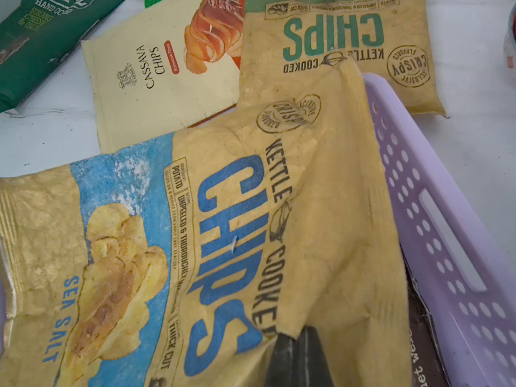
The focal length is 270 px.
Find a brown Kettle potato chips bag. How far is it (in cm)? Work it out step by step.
Position in the image: (336, 5)
Opposite edges: (245, 24), (428, 31)
Size in the image = √((428 − 245)² + (31 − 24)²) = 183 px
Real size ≈ 21.0 cm
Distance from the camera = focal length × real size ÷ size in the image = 270 × 21.0 ÷ 183 = 31.0 cm
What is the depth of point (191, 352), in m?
0.105
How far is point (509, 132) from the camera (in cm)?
25.6
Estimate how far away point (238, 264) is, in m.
0.121
